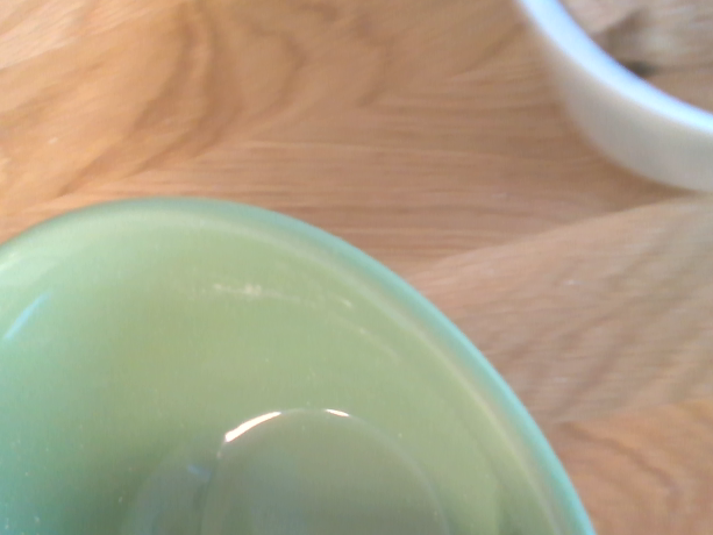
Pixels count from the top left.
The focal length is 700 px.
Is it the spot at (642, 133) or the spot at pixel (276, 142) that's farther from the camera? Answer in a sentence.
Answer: It would be the spot at pixel (276, 142).
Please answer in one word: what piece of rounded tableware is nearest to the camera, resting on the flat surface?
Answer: Bowl
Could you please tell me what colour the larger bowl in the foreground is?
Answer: The larger bowl is green.
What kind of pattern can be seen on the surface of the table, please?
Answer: Wavy wood grain
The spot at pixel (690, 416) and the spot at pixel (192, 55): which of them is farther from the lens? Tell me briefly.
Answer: The spot at pixel (192, 55), I'd say.
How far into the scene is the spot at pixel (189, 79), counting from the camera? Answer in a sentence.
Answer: The camera is 0.22 metres from the spot at pixel (189, 79).
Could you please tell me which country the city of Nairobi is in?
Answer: Nairobi is in Kenya.
